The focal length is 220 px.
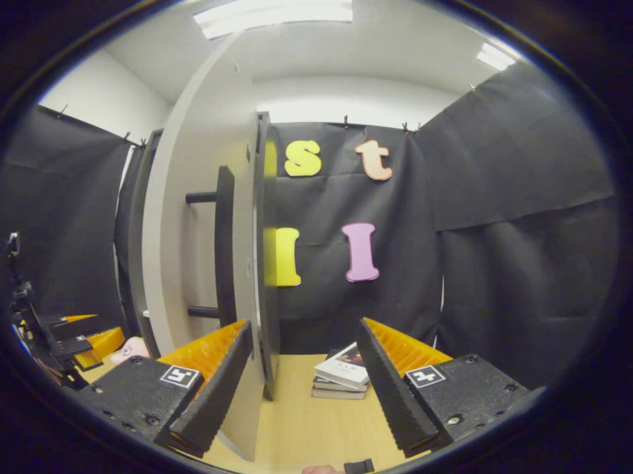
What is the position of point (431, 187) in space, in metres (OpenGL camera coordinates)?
(0.505, 0.247, -0.811)

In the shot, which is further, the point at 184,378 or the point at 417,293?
the point at 417,293

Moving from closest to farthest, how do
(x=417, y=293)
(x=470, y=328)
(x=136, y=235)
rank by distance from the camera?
1. (x=136, y=235)
2. (x=470, y=328)
3. (x=417, y=293)

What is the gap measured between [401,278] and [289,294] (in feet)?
1.484

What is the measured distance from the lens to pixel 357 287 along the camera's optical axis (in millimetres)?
796

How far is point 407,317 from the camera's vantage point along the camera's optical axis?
770 mm

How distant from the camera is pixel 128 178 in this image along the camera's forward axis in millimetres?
764

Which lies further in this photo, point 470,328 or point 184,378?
point 470,328

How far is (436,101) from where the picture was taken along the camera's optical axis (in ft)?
3.116

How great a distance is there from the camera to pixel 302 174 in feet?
2.851

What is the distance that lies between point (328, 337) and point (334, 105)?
1297 millimetres

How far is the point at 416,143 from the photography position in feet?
2.799

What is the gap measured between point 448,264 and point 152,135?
1.113 m

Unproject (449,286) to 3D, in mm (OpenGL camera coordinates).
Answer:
(541, -222, -719)

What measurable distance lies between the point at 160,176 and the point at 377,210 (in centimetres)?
80.3

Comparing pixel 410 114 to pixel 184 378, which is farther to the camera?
pixel 410 114

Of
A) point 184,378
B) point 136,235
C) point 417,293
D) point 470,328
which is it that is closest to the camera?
point 184,378

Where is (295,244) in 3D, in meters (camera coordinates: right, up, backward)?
(-0.082, -0.034, -0.832)

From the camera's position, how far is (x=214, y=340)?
103 mm

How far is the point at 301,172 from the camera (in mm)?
871

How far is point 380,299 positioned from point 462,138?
0.799 metres

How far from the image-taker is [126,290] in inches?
27.76

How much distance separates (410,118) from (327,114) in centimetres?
46.4
